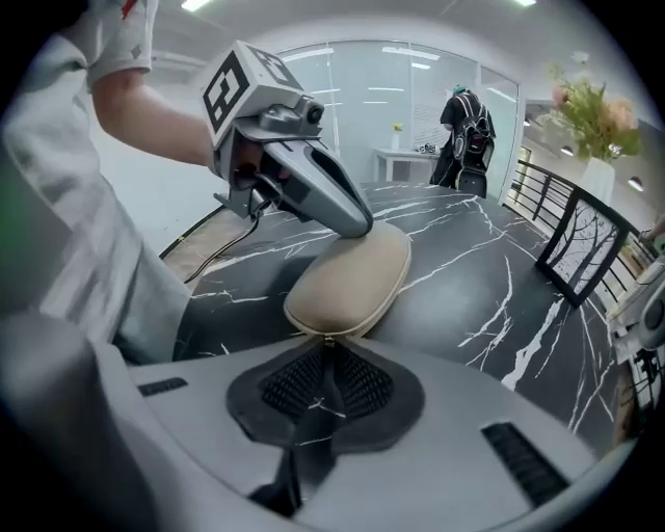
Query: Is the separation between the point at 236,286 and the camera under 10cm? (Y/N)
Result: N
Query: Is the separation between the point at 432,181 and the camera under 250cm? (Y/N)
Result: Y
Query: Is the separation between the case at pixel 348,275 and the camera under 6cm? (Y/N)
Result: N
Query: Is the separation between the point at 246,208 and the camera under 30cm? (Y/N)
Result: Y
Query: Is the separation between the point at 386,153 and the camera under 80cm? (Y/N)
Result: N
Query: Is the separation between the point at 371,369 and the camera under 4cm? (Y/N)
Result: N
